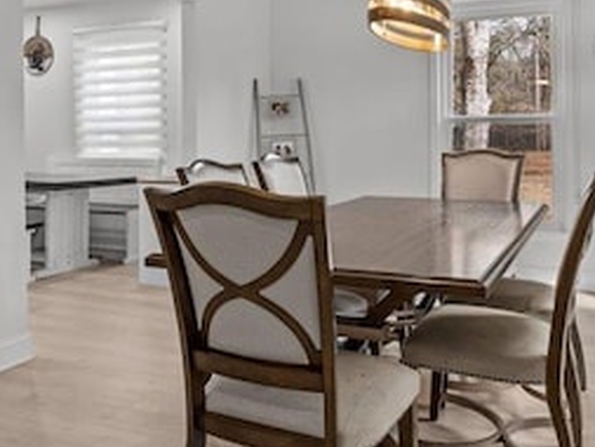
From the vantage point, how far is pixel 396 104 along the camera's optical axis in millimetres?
5414

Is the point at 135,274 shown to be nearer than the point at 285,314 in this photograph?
No

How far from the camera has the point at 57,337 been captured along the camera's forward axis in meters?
4.06

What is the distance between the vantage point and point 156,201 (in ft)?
5.64

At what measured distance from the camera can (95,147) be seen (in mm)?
6564

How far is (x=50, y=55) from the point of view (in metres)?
6.60

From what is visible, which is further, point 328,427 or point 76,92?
point 76,92

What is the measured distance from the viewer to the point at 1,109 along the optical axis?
11.2ft

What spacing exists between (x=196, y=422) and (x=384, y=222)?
4.39 feet

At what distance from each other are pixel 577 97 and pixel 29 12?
5.01 meters

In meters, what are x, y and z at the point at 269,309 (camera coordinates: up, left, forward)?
(-0.19, 0.07, 1.72)

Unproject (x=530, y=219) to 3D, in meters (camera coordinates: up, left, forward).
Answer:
(0.03, -0.99, 3.07)

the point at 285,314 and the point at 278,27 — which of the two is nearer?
the point at 285,314

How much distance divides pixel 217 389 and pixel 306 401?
0.27 meters

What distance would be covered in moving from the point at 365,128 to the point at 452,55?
2.86 ft

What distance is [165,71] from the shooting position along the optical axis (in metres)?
6.12

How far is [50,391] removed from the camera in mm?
3271

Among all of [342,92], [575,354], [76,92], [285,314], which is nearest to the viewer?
[285,314]

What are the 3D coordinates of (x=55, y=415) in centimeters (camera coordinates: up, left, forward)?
(-75, 98, 301)

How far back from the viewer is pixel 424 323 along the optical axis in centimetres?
254

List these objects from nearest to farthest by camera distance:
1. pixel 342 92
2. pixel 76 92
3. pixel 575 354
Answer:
pixel 575 354, pixel 342 92, pixel 76 92

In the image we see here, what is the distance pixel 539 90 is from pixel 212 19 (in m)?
2.43

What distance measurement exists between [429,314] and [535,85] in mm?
2937
